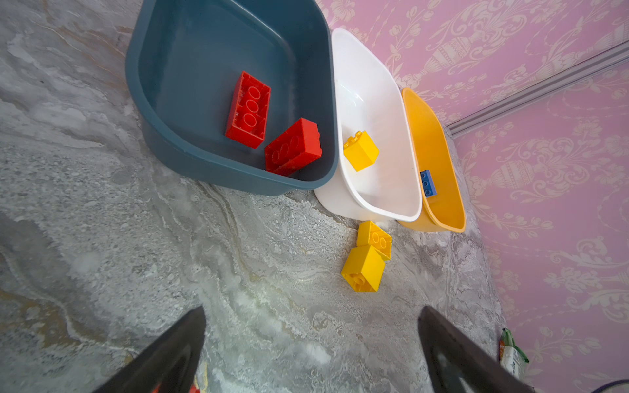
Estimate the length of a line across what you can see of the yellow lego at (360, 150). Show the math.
Actual span: about 4.7 cm
Edges: (351, 136), (370, 165)
Span in pixels = sqrt((370 - 351)^2 + (165 - 136)^2) = 35 px
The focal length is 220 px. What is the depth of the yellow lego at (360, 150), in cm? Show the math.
Distance from the camera = focal length * actual span / span in pixels = 220 * 4.7 / 35 = 29.5 cm
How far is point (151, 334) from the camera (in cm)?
14.4
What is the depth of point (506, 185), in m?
0.674
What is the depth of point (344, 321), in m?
0.247
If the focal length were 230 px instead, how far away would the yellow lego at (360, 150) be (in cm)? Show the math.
Distance from the camera = focal length * actual span / span in pixels = 230 * 4.7 / 35 = 30.9 cm
